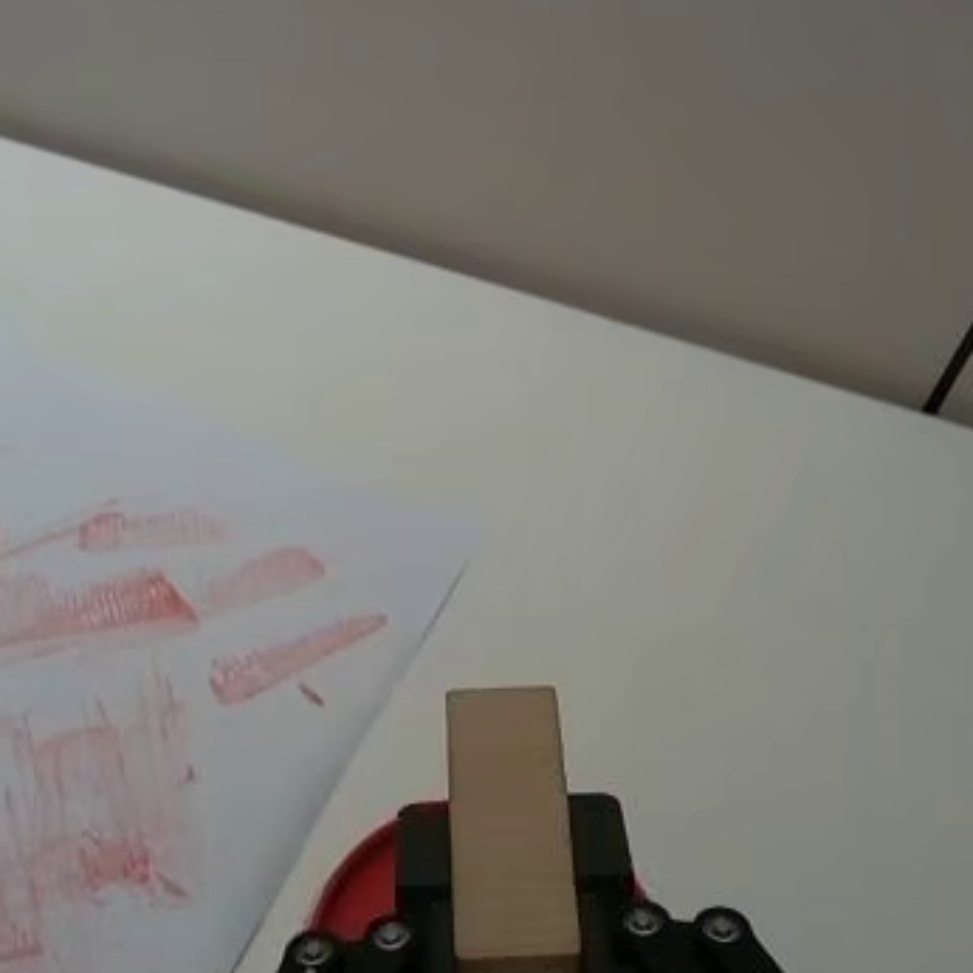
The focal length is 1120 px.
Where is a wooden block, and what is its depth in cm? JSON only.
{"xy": [517, 929], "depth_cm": 15.6}
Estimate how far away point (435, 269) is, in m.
0.34
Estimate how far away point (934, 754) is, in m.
0.25
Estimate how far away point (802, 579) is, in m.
0.27
